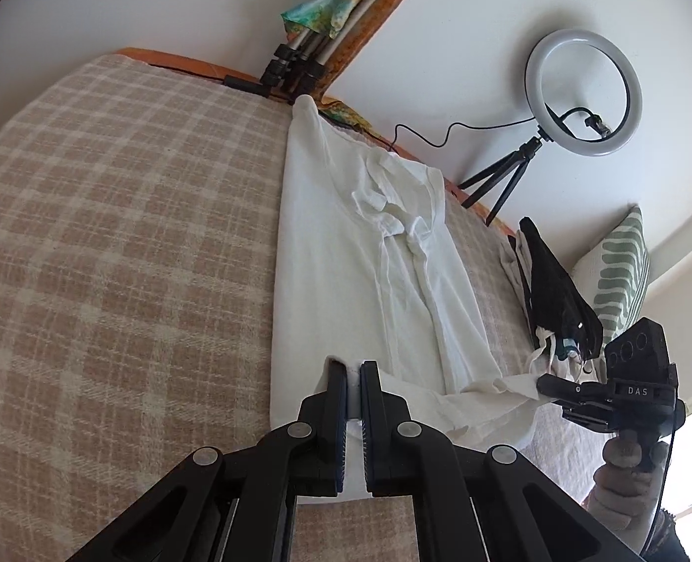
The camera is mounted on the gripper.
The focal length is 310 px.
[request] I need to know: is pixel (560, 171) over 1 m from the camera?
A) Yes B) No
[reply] B
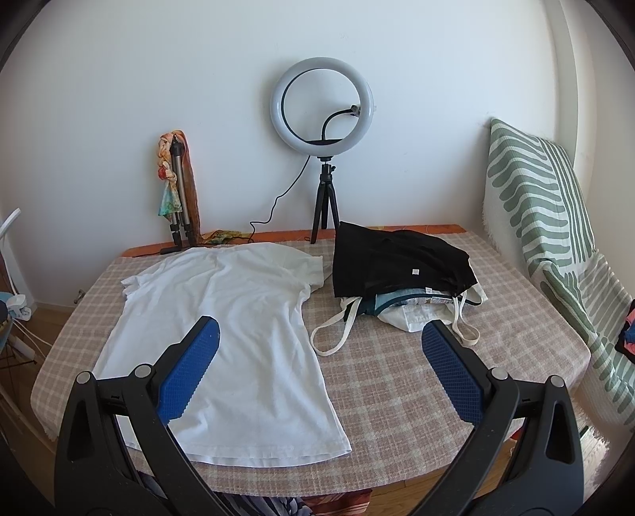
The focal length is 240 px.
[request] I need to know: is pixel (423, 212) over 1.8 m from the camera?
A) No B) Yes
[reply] A
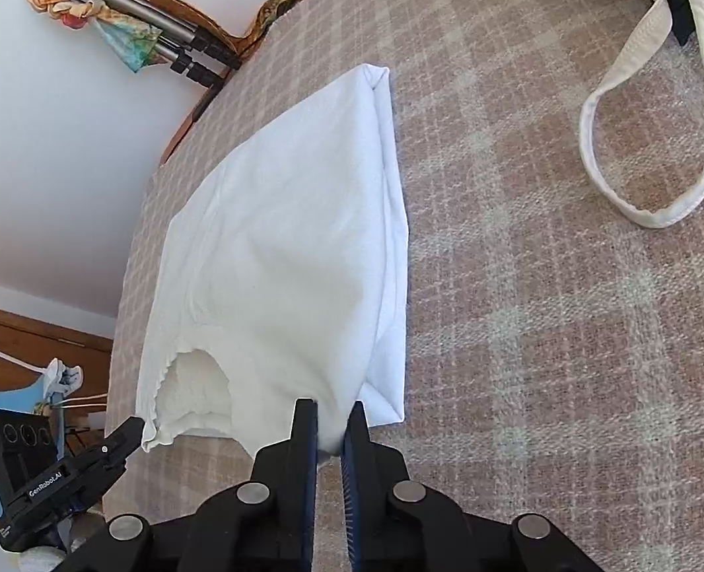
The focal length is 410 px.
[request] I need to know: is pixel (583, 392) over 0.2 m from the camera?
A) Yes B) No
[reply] B
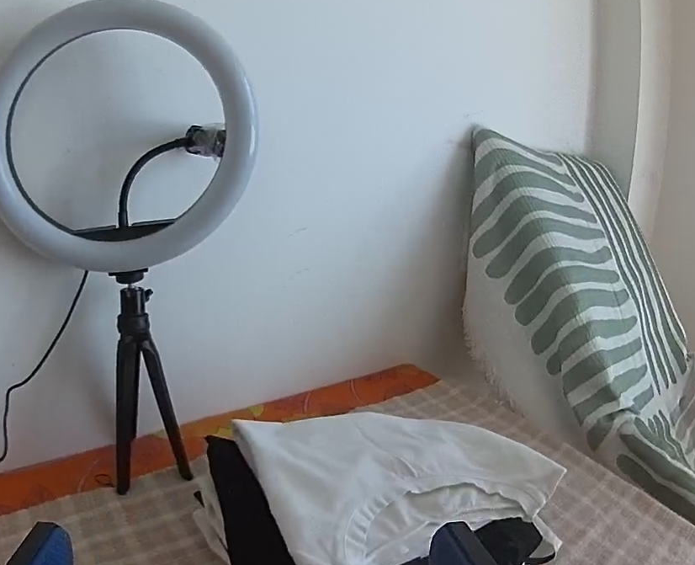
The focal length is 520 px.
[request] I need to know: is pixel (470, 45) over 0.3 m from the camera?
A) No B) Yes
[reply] B
